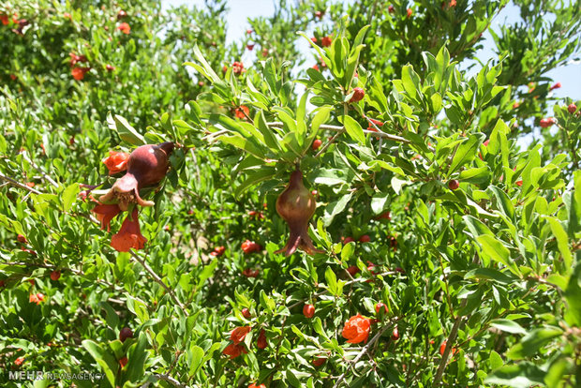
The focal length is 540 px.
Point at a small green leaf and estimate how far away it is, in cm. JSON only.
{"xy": [125, 130], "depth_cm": 56.9}
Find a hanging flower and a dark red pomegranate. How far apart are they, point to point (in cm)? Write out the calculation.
Hanging flower: pixel (128, 234), depth: about 52.7 cm
Dark red pomegranate: pixel (297, 215), depth: about 52.6 cm
Difference across the image: about 16.6 cm
Depth difference = 52.7 - 52.6 = 0.1 cm
Distance = sqrt(difference across the image^2 + depth difference^2) = sqrt(16.6^2 + 0.1^2) = 16.6 cm
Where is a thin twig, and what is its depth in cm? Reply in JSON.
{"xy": [343, 128], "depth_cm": 58.7}
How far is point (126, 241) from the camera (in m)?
0.53
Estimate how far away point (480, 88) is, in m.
0.63
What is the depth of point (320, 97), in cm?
63.4
